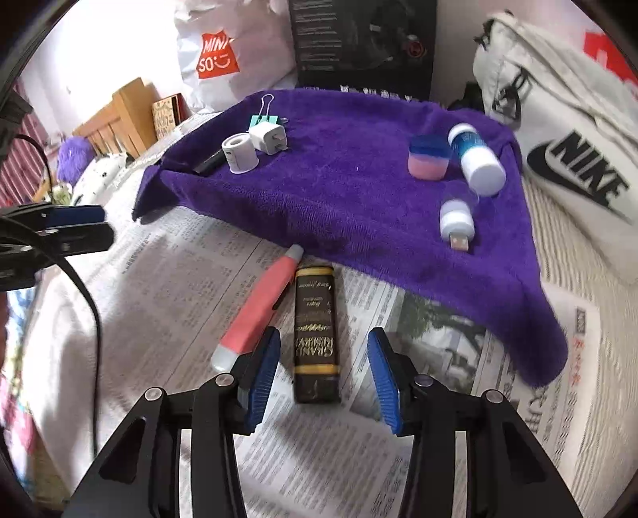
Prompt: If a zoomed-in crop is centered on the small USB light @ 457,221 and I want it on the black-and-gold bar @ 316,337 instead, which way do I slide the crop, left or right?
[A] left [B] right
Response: [A] left

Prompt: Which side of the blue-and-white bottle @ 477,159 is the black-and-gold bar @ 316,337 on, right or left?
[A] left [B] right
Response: [A] left

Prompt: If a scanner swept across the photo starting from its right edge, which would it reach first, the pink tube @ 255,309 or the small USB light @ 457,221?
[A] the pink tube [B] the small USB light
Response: [B] the small USB light

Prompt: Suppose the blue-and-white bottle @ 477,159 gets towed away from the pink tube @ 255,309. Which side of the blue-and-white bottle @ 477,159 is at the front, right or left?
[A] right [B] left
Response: [A] right

